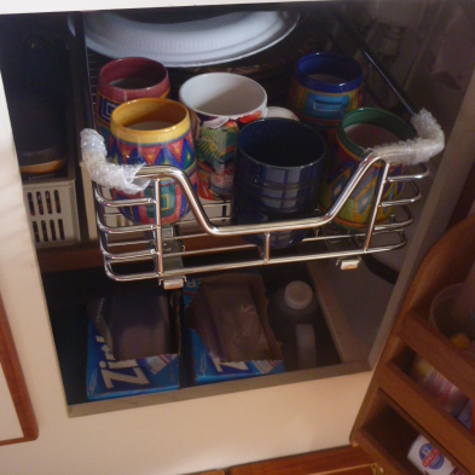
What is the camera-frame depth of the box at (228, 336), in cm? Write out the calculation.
Edge pixels: (222, 275), (238, 379)
Physical size across the line of sight ~ 15.7 cm
Apparent size = sqrt((238 - 222)**2 + (379 - 275)**2) = 105 px
Focal length ~ 630 px
Depth = focal length * physical size / apparent size = 630 * 15.7 / 105 = 94.2 cm
